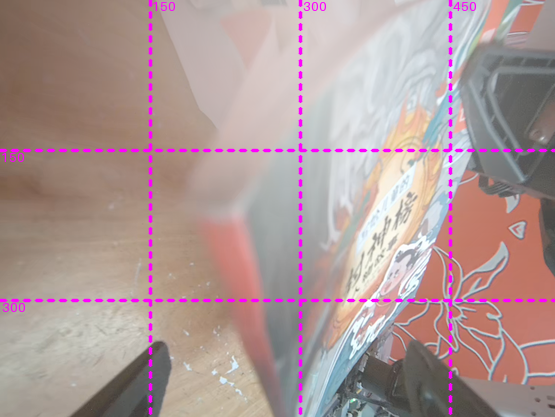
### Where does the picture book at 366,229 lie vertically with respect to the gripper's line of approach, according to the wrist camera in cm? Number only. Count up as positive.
3

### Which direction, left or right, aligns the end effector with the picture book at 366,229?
right

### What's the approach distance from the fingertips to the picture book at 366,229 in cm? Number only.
3

